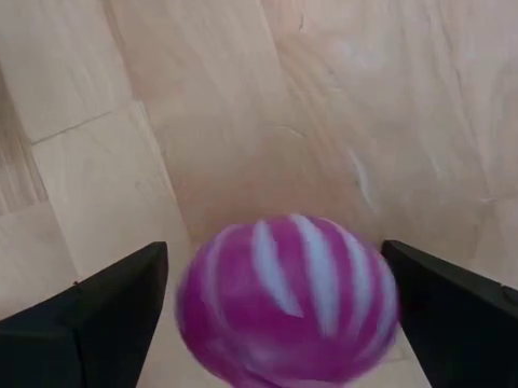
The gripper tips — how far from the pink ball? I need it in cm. 3.6 centimetres
